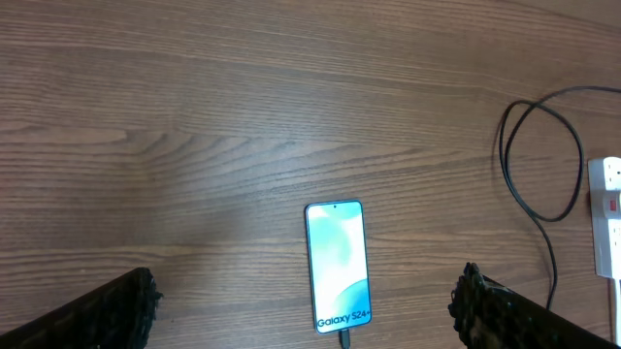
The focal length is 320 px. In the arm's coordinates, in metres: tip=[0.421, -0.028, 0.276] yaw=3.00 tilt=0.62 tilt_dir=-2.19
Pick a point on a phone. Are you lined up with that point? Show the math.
Phone: pixel (335, 221)
Going straight down, the gripper lands at: (231, 223)
Gap right in the image ≈ 0.126 m
Gap up in the image ≈ 0.002 m
Image right, in the arm's axes = (cos(yaw), sin(yaw)) = (cos(3.00), sin(3.00)) = (-0.990, 0.141)
Image up, in the arm's axes = (-sin(yaw), cos(yaw)) = (-0.141, -0.990)
Move = gap right × image right + gap up × image up = 0.126 × (-0.990, 0.141) + 0.002 × (-0.141, -0.990) = (-0.125, 0.016) m
Target = tip + move = (0.421, -0.028) + (-0.125, 0.016) = (0.296, -0.012) m
Length of the move = √((-0.125)² + 0.016²) = 0.126 m
Lined up (within 0.02 m)? 0.126 ≥ 0.02, so no
